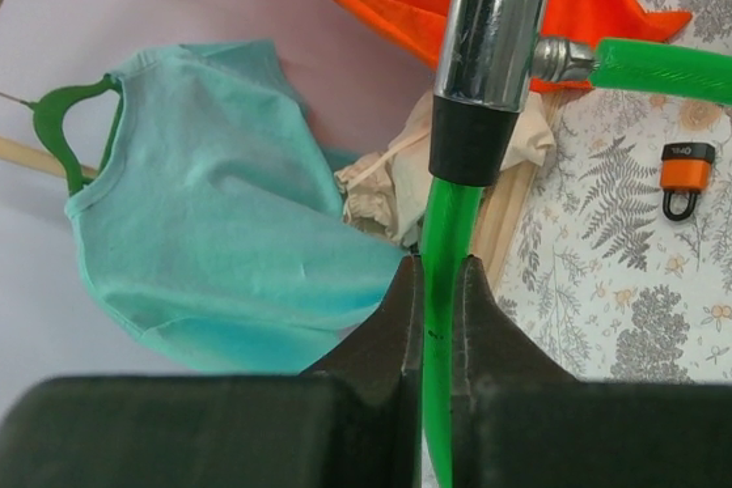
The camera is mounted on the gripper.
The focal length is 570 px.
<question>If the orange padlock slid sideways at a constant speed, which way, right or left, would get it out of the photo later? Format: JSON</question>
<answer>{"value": "left"}</answer>
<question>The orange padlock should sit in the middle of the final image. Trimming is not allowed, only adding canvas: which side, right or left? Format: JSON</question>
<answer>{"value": "right"}</answer>
